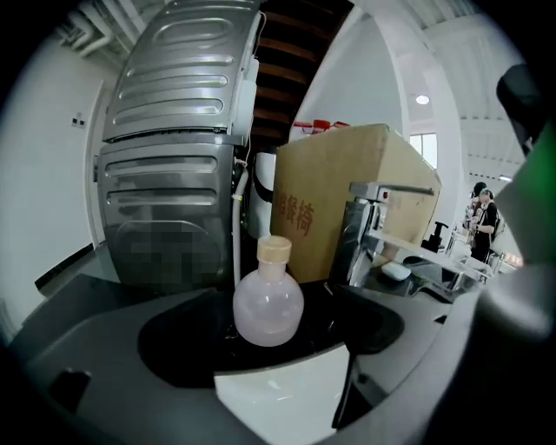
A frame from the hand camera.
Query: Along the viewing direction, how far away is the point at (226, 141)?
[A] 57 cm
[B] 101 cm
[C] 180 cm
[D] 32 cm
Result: [D]
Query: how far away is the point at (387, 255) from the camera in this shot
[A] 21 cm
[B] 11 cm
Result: [B]
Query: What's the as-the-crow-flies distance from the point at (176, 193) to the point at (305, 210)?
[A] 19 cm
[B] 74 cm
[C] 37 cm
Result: [C]
